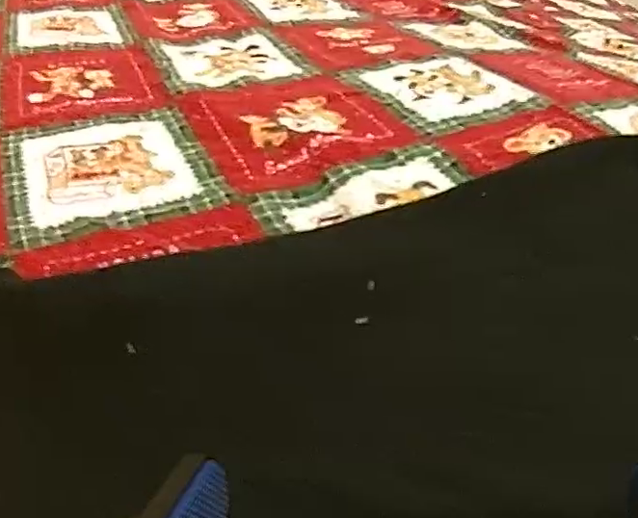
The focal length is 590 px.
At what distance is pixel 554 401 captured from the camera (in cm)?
15.6

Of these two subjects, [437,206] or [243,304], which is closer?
[243,304]

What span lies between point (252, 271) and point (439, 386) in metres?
0.066

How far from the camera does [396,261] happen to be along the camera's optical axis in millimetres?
190

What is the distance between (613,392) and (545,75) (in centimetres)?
24.7

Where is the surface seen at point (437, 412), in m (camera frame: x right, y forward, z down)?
(0.031, 0.151, 0.041)

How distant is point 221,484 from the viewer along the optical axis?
4.63 inches

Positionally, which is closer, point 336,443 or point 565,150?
point 336,443

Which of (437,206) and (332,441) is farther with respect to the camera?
(437,206)

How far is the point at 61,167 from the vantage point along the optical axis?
246mm

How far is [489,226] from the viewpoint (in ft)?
0.672

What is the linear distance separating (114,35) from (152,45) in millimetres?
37

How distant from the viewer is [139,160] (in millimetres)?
257

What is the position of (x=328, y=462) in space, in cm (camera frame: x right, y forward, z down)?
(0.1, 13.7, 4.9)

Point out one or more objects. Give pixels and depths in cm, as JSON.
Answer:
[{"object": "pants", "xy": [342, 416], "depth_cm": 14.7}]

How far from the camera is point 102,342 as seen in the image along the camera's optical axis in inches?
5.99

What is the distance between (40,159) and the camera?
0.814 ft

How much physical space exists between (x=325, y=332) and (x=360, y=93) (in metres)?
0.183
